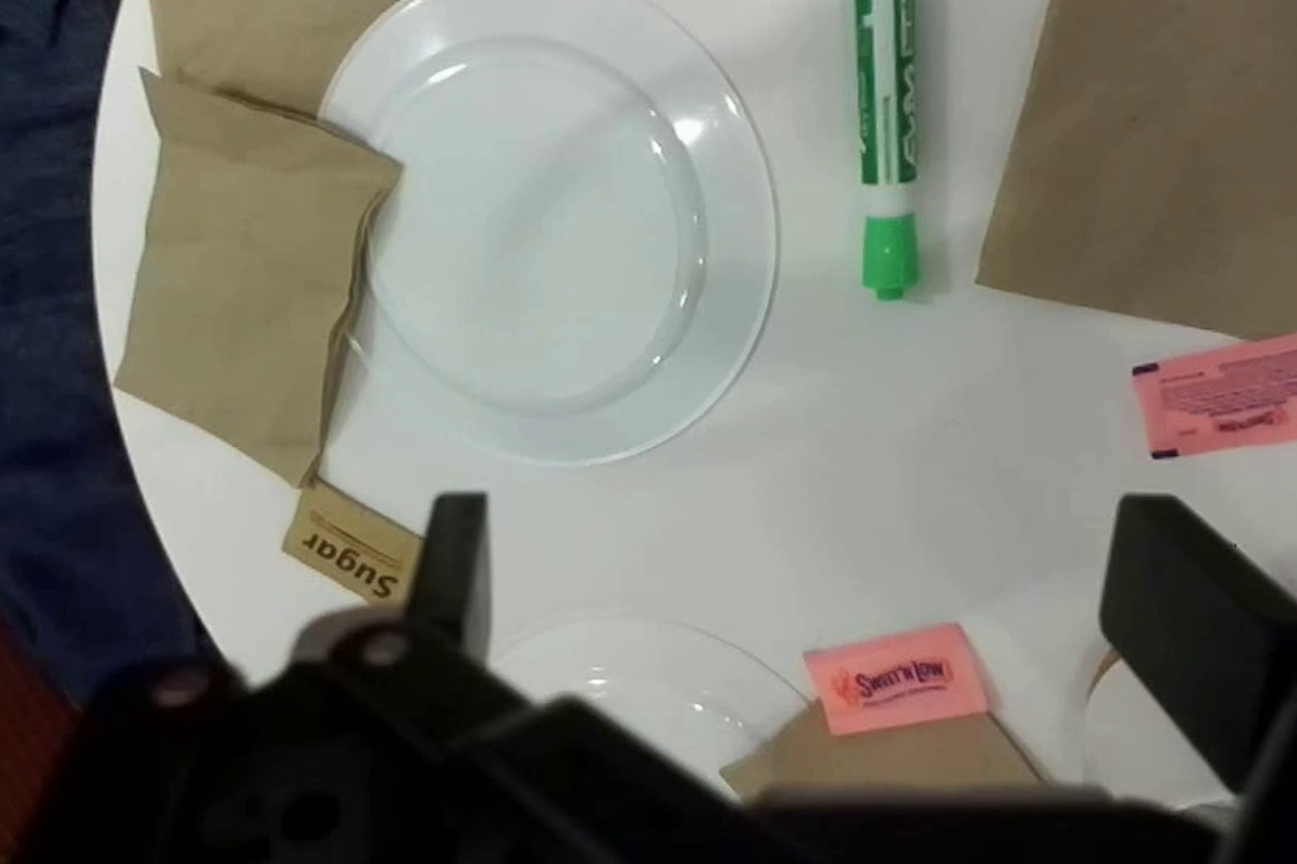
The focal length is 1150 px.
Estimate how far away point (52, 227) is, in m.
0.809
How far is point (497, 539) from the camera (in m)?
0.480
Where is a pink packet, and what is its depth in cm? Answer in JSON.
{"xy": [1254, 392], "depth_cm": 36.0}
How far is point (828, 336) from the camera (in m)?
0.402
